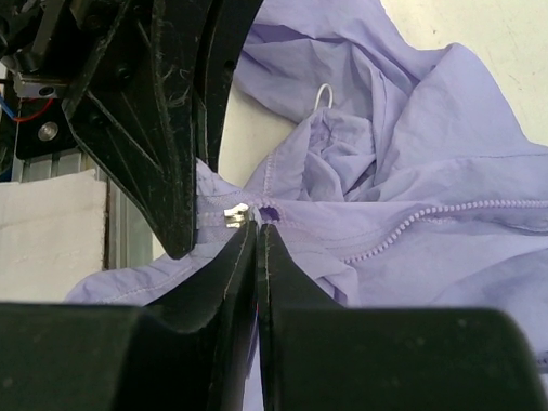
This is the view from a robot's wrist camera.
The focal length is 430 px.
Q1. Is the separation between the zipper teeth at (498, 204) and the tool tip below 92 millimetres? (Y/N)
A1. N

